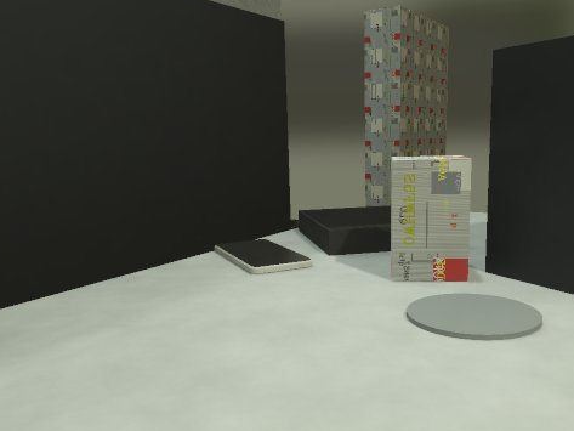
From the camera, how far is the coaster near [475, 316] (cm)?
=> about 41.3cm
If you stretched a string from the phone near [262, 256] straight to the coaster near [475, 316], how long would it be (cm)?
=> about 28.1cm
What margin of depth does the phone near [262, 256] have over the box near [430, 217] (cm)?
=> about 11.0cm
